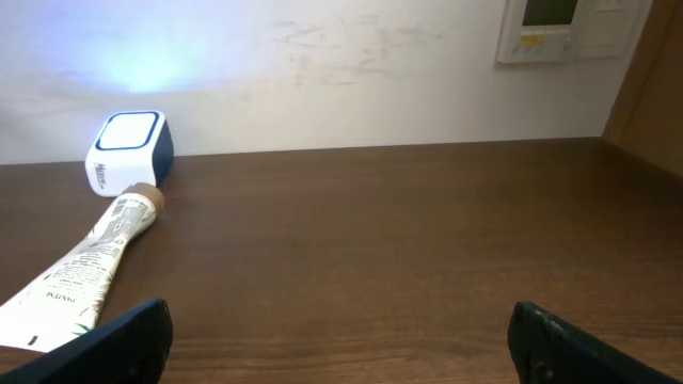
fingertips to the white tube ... 30.8 cm.
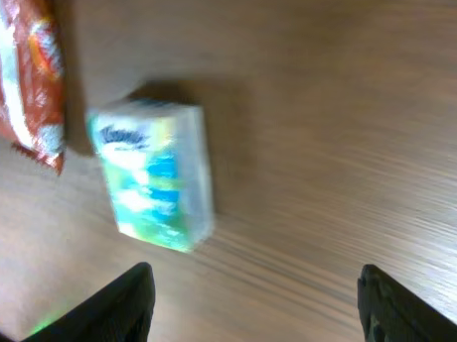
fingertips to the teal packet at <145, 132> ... 8.4 cm.
